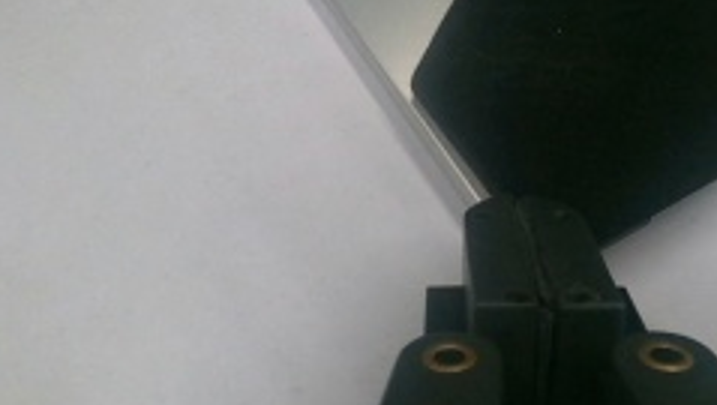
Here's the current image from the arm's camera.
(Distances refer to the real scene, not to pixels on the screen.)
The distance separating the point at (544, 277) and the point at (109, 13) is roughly 12.4 centimeters.
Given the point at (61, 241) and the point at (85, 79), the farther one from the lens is the point at (85, 79).
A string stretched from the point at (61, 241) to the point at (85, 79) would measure 3.9 centimeters.
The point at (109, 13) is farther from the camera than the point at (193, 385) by 4.7 centimeters.
